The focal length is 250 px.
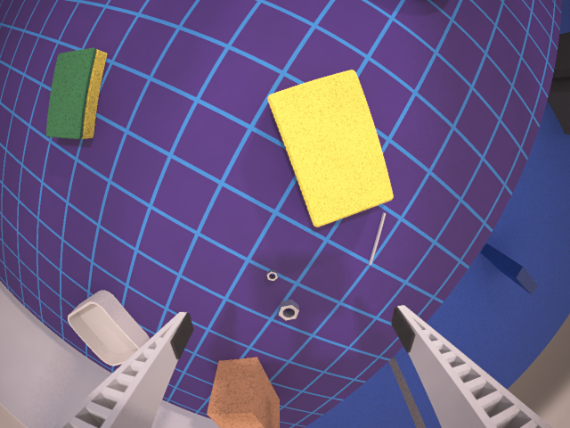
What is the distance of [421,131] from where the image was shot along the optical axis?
0.207 meters

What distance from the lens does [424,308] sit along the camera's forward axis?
0.881ft

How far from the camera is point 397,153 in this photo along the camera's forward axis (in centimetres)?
21.4

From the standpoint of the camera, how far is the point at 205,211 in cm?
22.7

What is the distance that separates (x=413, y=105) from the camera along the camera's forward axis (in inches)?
7.89

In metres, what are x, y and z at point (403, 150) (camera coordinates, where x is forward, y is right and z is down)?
(0.213, 0.111, -0.059)

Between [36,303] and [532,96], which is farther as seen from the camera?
[36,303]

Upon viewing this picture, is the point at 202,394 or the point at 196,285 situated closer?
the point at 196,285

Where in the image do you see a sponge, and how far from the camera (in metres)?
(332, 146), 0.179 metres

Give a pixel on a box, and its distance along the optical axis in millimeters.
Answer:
(243, 396), 225 millimeters

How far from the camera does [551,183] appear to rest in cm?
118.7

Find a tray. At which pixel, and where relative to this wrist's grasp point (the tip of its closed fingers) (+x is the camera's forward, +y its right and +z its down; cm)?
(105, 330), offset (15.4, -26.0, 11.2)

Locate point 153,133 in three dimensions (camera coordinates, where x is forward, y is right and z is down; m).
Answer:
(0.204, -0.121, -0.074)

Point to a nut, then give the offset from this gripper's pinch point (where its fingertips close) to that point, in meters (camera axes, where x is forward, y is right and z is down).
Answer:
(272, 277), offset (0.129, -0.016, 0.009)

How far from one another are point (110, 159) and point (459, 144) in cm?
35.4

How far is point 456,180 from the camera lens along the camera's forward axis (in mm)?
222

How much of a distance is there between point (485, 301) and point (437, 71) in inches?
81.93

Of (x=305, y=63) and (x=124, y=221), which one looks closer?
(x=305, y=63)

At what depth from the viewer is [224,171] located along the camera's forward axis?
8.51 inches

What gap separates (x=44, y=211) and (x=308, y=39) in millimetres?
364

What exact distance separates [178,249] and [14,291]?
419mm
